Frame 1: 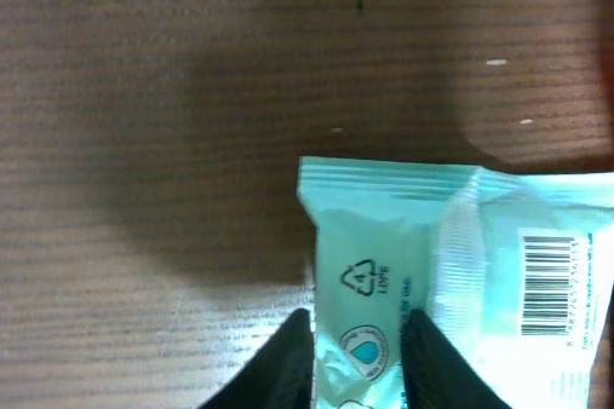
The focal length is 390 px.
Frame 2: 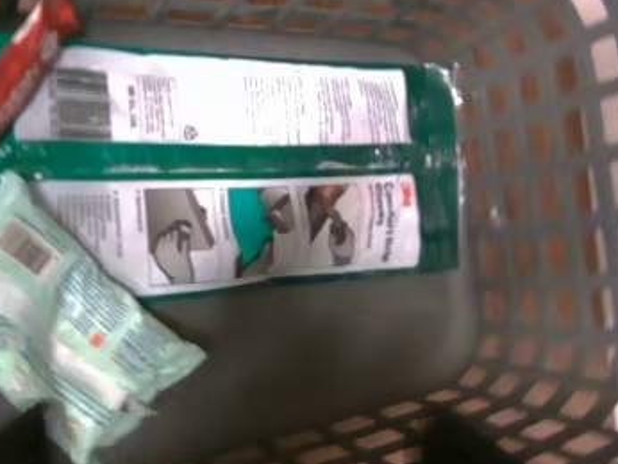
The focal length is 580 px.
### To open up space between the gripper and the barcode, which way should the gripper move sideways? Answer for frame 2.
right

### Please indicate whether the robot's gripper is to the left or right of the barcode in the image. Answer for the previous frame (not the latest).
left

